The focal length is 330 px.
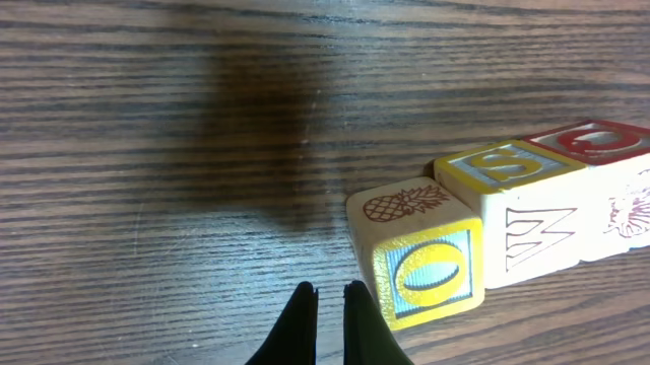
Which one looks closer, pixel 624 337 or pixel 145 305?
pixel 145 305

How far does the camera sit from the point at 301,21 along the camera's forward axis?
0.287ft

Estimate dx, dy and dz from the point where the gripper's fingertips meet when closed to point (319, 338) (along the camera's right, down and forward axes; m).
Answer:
(-0.002, 0.027, 0.033)

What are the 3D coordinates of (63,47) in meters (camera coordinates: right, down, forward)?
(-0.066, -0.034, 0.082)

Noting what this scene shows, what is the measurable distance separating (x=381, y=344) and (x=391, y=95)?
68mm

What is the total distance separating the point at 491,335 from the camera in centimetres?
14.2

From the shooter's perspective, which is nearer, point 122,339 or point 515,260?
point 515,260

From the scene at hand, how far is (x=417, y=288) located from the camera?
0.086 meters

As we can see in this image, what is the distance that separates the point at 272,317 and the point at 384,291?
5.5 cm

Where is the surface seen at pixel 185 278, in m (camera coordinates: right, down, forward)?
(-0.047, 0.032, 0.111)

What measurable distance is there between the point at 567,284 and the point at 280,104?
0.139m

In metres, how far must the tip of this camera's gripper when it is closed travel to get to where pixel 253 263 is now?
0.030

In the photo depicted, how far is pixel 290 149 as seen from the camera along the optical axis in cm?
10.0

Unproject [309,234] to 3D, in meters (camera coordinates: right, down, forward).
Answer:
(-0.006, 0.017, 0.111)

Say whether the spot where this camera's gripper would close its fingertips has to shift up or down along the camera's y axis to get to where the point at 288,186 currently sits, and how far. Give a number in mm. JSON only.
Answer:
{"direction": "up", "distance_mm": 33}

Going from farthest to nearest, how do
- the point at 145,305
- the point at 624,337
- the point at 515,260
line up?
the point at 624,337 > the point at 145,305 > the point at 515,260

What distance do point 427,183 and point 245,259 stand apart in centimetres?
6.5

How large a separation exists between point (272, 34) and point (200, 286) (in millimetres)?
84

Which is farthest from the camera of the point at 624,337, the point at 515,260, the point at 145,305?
the point at 624,337

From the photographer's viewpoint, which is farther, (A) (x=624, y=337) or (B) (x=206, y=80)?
(A) (x=624, y=337)

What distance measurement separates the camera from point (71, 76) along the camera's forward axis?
84mm

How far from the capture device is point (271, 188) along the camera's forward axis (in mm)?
103

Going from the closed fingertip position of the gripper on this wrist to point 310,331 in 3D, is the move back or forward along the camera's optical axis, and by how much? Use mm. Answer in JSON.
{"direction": "back", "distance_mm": 21}

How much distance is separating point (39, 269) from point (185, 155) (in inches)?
2.36

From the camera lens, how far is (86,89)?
86 mm

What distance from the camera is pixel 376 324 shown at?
0.226ft

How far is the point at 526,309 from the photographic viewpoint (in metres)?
0.140
